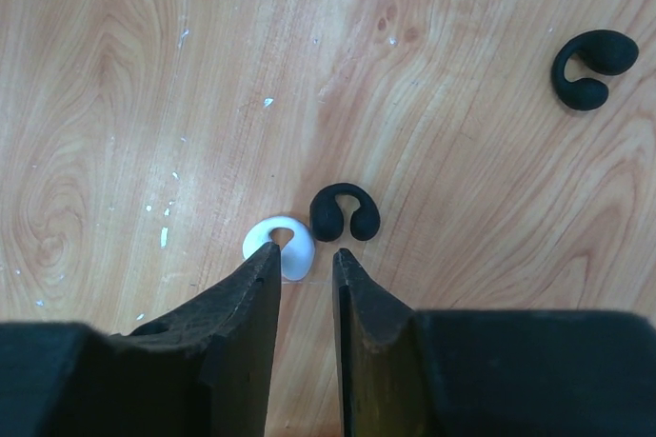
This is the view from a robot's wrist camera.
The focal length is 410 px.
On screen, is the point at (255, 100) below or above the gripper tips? Above.
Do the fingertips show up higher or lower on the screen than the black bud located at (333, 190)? Lower.
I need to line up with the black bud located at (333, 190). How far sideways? 10 mm to the right.
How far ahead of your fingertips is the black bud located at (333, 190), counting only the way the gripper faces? 22 mm.
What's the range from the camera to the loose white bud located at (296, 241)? 163 mm.
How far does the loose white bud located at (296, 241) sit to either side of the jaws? 4 mm to the left.
